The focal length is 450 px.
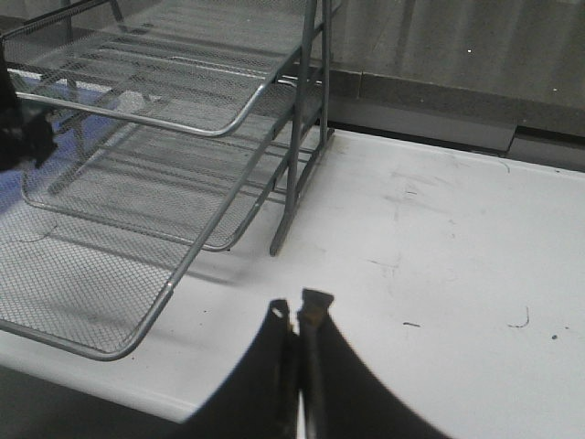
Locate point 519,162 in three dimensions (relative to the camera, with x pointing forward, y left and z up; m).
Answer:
(0.653, -0.331, 0.067)

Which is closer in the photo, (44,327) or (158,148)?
(44,327)

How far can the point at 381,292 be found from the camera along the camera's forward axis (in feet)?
1.47

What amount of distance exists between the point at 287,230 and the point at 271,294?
9.1cm

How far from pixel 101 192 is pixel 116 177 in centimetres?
3.1

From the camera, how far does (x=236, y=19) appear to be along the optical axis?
596mm

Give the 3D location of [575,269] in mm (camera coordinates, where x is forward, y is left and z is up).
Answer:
(487, -306, -64)

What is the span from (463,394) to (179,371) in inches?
9.07

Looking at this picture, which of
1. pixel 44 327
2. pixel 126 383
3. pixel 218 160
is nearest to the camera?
pixel 126 383

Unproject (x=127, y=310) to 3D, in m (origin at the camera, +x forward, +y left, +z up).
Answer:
(0.413, 0.148, -0.093)

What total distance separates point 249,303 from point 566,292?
320 millimetres

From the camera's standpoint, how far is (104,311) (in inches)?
16.18

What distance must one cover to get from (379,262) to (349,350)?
404 mm

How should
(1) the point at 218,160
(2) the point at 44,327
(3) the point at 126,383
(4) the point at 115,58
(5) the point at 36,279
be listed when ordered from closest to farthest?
(3) the point at 126,383, (2) the point at 44,327, (5) the point at 36,279, (4) the point at 115,58, (1) the point at 218,160

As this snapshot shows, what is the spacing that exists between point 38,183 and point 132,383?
0.27 m

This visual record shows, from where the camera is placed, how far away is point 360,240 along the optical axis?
0.51 m

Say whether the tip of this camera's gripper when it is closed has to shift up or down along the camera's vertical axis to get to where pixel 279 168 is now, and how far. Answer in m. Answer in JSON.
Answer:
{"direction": "up", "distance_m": 0.074}

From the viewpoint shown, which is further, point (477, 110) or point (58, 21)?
point (477, 110)

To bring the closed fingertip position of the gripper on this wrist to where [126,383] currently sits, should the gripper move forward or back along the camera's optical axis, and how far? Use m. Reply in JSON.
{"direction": "forward", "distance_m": 0.242}

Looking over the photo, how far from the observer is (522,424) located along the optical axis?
348 mm

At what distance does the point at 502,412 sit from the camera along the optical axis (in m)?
0.35

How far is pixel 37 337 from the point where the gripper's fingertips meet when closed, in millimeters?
251

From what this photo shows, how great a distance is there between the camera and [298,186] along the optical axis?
54.7 cm

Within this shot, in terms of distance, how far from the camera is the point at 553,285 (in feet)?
1.53

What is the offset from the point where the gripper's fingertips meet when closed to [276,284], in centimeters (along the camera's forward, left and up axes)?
(33.1, 1.6, -4.4)

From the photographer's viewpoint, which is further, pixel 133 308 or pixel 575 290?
pixel 575 290

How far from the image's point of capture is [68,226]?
0.50m
